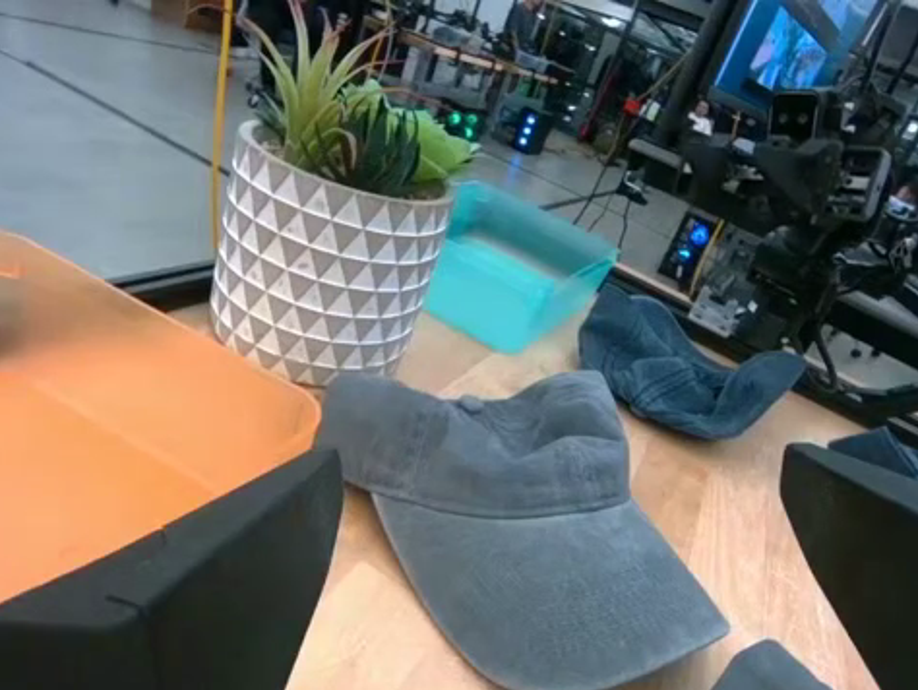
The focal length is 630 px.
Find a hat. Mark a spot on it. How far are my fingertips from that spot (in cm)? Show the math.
Where the fingertips would meet: pixel (555, 465), depth ≈ 11.0 cm
Hat: pixel (566, 601), depth ≈ 26.0 cm
Ahead = object depth - fingertip depth = 26.0 - 11.0 = 15.0 cm
Right of the fingertips ≈ 1.9 cm
Down from the fingertips ≈ 8.3 cm
Straight-line distance = √(ahead² + right² + down²) = √(15.0² + 1.9² + 8.3²) = 17.2 cm
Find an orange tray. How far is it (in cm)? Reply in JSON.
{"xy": [72, 419], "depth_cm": 28.6}
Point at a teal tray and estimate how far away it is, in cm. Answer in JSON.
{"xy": [481, 293], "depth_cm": 50.6}
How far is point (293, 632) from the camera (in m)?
0.088
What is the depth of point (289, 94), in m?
0.328
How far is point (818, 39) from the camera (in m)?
1.307
